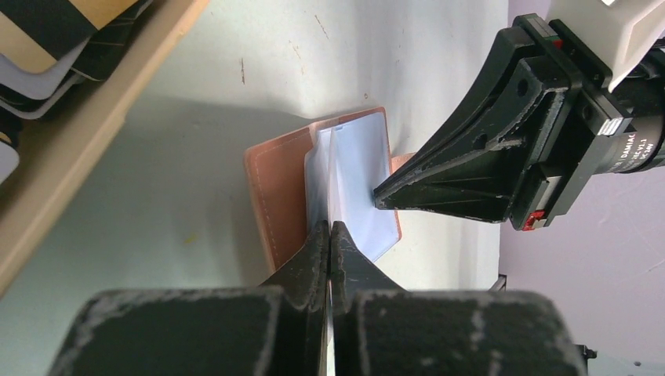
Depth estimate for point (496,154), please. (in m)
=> 0.185
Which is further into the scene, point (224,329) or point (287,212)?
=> point (287,212)
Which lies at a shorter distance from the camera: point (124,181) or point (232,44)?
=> point (124,181)
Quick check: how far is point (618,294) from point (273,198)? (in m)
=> 0.746
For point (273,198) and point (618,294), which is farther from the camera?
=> point (618,294)
